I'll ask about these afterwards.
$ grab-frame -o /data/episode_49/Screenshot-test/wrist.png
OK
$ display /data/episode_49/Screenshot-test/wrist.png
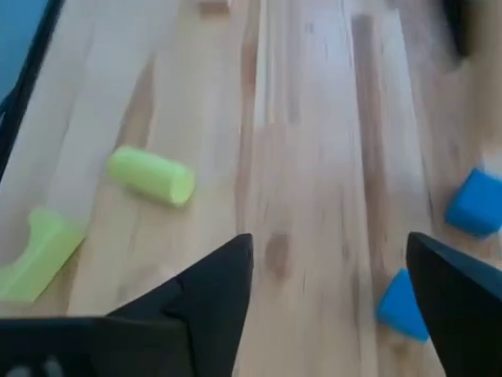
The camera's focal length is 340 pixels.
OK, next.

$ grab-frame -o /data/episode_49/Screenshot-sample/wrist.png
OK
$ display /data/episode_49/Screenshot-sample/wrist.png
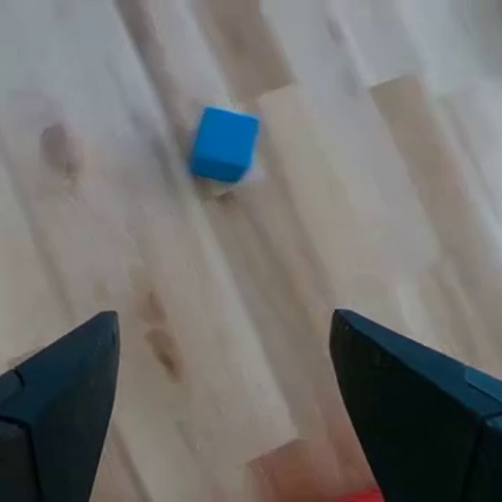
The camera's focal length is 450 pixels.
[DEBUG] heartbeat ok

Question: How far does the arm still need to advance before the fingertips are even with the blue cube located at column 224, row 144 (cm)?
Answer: ~15.2 centimeters

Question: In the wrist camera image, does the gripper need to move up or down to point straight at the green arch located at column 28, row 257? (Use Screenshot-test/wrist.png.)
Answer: down

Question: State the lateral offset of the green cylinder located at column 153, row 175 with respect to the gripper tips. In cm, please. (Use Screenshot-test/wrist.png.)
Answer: left 12.0 centimeters

